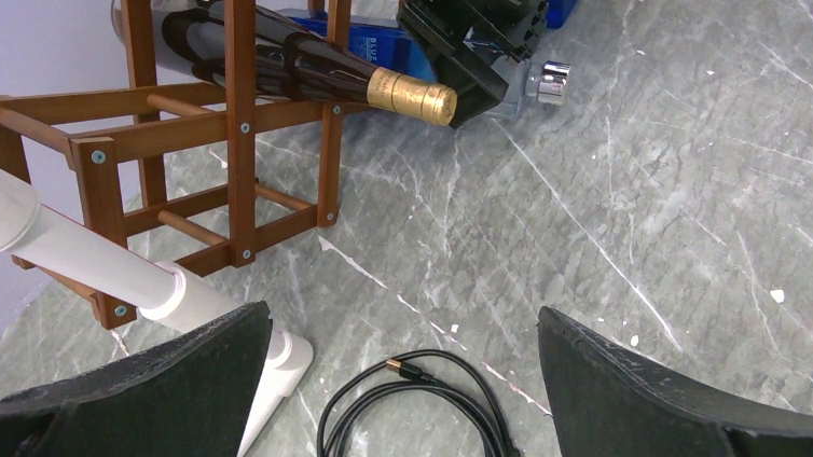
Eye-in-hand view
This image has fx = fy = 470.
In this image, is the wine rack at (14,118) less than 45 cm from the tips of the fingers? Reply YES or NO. YES
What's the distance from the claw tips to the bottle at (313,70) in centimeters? 28.1 cm
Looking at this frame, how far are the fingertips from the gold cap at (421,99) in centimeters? 23.3 cm
